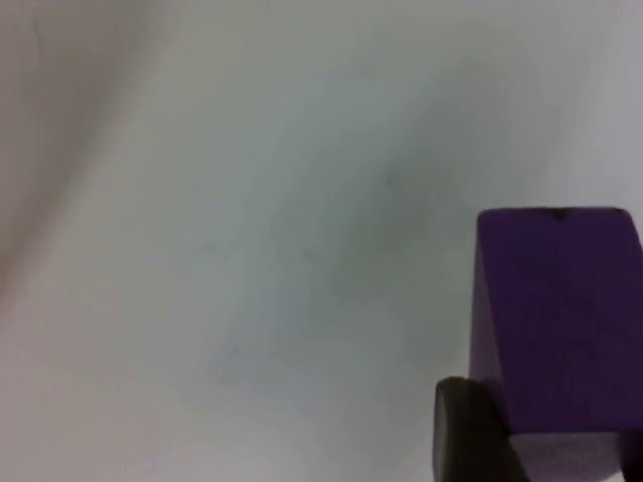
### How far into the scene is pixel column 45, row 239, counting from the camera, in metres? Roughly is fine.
0.32 metres

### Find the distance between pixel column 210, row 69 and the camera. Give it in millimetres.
343 millimetres

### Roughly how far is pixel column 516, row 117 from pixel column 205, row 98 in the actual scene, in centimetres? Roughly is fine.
18 centimetres

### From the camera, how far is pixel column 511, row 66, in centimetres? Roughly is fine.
36 centimetres

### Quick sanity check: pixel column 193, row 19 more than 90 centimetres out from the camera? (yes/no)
no

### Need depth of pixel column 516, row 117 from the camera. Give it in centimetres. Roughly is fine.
35 centimetres

